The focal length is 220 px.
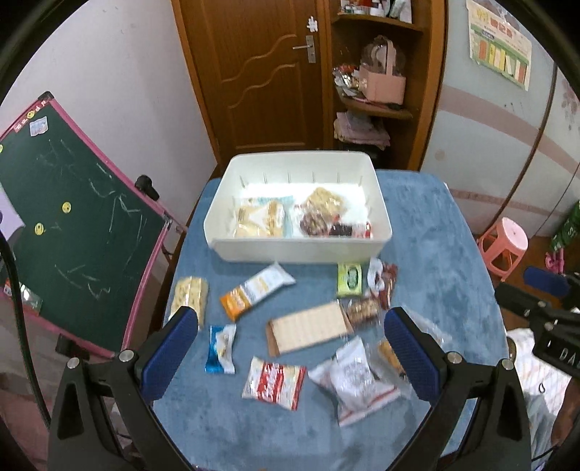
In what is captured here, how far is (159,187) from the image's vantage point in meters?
1.039

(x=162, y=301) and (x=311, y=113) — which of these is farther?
(x=311, y=113)

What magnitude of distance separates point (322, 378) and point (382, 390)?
0.089m

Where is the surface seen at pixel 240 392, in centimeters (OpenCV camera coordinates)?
(-7.4, 22.8, 28.6)

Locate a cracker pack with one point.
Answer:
(308, 328)

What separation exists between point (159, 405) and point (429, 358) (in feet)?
1.377

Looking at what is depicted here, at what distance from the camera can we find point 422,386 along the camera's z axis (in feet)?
0.203

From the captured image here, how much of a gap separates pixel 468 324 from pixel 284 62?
1514 millimetres

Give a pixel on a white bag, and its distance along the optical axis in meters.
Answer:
(357, 377), 0.244 meters

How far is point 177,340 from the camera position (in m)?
0.082

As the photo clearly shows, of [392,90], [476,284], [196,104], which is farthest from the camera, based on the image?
[196,104]

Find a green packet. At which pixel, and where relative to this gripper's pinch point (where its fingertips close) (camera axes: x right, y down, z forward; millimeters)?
(350, 278), offset (106, 21, 236)

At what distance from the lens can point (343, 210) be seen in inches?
18.47

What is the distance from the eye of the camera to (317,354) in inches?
12.34

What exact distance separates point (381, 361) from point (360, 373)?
6.9 cm

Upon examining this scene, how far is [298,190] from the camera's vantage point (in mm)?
524

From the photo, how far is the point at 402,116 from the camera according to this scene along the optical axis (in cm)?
73.8

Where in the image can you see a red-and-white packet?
(274, 380)

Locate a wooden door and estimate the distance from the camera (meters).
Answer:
[261,73], 1.101 meters

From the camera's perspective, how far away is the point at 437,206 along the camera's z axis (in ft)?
1.510

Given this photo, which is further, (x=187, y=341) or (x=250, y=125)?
(x=250, y=125)

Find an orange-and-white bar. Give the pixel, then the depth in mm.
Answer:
(256, 290), 366 mm

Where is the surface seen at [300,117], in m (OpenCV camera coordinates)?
(0.084, -0.884, 1.368)
